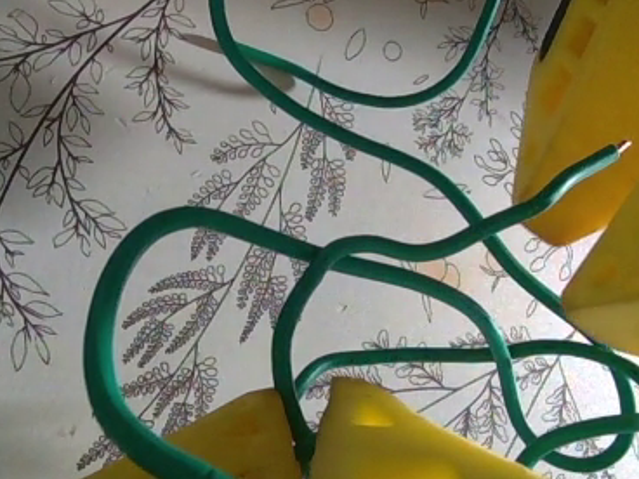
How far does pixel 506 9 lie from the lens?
0.674 feet

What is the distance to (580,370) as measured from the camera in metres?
0.187

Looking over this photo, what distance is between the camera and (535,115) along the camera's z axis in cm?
14.3

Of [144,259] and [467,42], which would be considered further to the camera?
[467,42]

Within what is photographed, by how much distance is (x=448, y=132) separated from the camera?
0.616 feet

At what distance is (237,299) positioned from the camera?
0.157 meters

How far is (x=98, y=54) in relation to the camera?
0.156m

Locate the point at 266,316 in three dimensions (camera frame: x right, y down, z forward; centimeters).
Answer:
(-1.2, 1.8, 15.8)

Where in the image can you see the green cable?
(344, 101)

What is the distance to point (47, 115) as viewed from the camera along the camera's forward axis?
0.488 ft

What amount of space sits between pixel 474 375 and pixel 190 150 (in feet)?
0.297

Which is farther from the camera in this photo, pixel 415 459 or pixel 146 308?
pixel 146 308

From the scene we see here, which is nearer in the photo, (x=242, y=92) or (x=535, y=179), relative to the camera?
(x=535, y=179)

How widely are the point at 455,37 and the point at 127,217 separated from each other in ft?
0.358

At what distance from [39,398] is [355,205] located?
0.085 m

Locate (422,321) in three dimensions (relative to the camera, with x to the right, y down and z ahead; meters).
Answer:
(0.026, 0.020, 0.173)

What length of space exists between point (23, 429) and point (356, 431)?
3.35 inches

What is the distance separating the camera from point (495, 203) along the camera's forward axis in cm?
18.8
